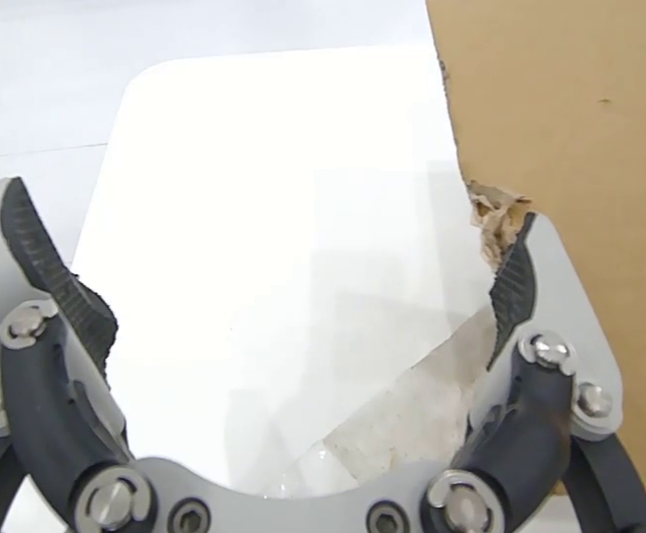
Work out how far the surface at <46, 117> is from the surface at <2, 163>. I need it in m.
0.215 metres.
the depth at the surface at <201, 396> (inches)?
10.8 inches.
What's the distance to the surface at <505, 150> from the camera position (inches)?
5.5 inches.
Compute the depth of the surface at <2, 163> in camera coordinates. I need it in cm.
132.2 centimetres.
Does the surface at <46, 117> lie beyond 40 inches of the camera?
Yes.
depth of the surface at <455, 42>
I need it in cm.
16.9 centimetres.
